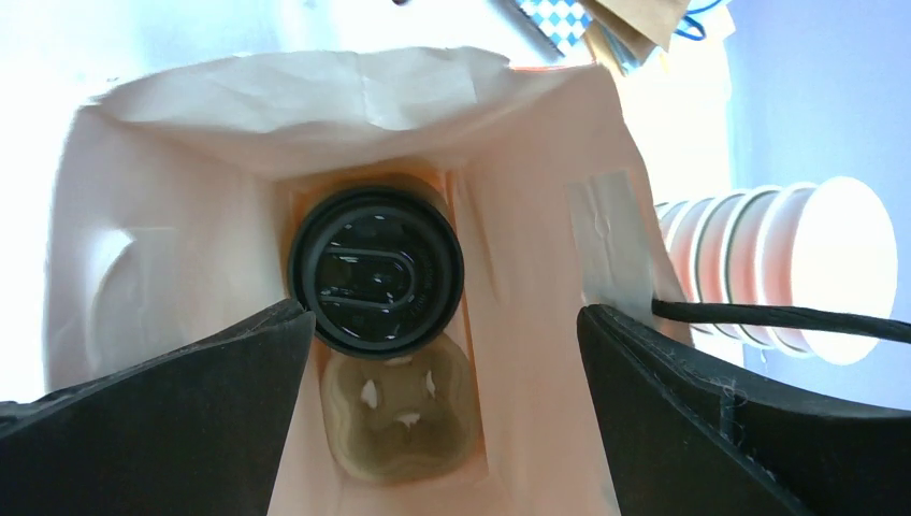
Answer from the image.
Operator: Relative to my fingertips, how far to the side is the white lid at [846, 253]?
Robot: right by 19.3 centimetres
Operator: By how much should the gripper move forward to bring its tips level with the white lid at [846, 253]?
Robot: about 6.2 centimetres
